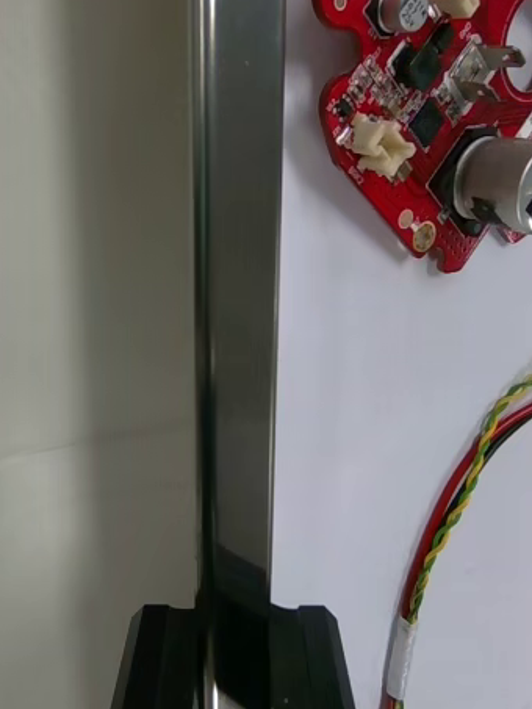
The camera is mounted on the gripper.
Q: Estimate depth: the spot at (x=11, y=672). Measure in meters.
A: Its depth is about 0.148 m.
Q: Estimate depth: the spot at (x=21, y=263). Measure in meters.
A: Its depth is about 0.119 m.
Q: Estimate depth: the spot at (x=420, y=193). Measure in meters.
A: Its depth is about 0.153 m.
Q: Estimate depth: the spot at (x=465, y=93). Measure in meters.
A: Its depth is about 0.148 m.
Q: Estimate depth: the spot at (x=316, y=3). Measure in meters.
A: Its depth is about 0.123 m.
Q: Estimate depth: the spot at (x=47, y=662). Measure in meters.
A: Its depth is about 0.151 m.
